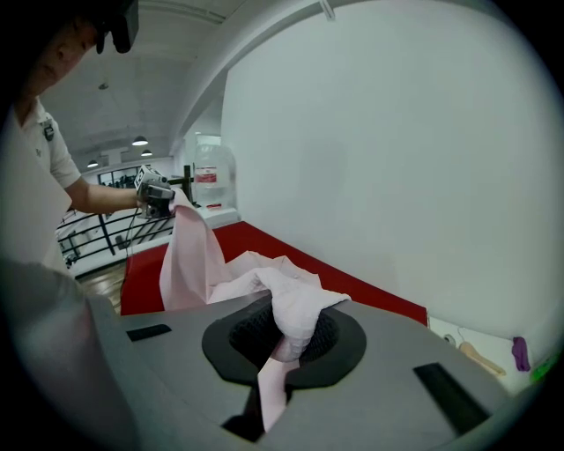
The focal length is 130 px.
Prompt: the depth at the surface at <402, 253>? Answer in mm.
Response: 370 mm

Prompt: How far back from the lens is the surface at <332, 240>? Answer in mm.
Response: 546 mm

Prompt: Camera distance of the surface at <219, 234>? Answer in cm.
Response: 76.9 cm

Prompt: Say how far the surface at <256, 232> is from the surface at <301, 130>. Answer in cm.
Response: 61.8 cm

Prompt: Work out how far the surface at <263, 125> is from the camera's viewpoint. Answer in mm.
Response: 642 mm

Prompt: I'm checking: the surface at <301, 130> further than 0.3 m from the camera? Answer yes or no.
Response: yes

